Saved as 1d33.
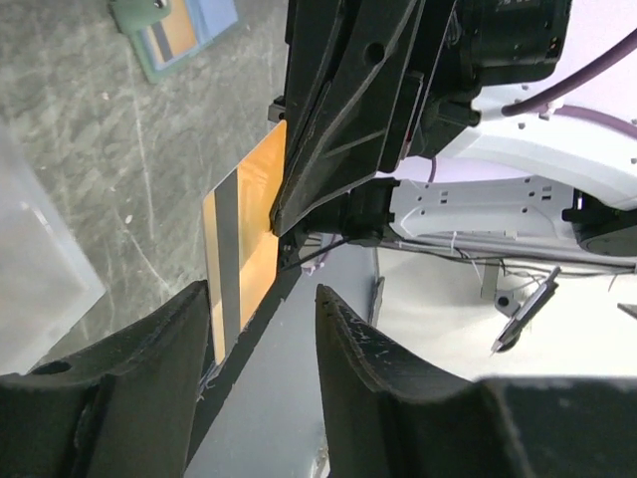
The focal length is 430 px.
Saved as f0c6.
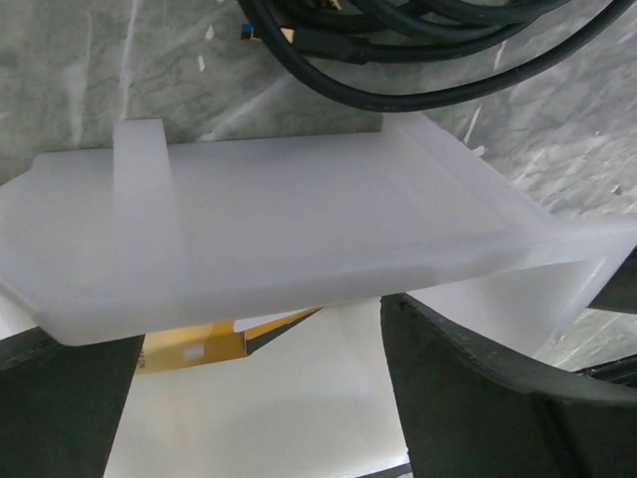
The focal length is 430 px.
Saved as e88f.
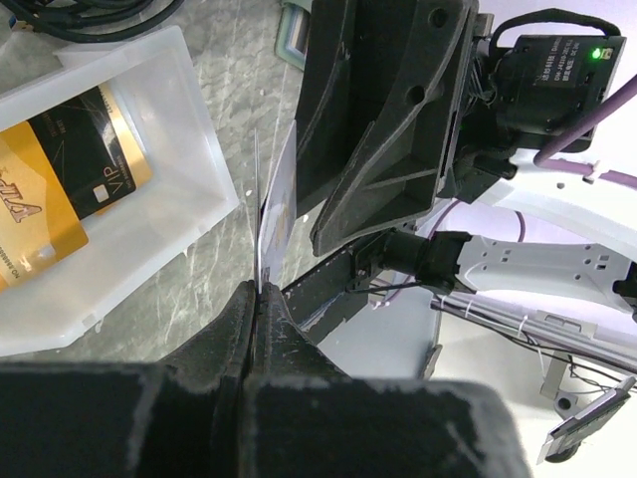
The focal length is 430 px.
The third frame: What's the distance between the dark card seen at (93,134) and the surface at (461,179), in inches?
10.6 in
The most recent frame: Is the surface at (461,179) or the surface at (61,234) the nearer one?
the surface at (61,234)
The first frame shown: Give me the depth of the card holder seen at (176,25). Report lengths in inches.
14.0 in
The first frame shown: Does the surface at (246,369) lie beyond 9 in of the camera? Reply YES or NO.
YES
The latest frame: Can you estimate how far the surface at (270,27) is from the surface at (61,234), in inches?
10.3 in
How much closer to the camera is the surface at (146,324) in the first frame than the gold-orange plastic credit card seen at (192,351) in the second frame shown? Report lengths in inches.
3.1 in
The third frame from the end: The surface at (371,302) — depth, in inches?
42.8 in
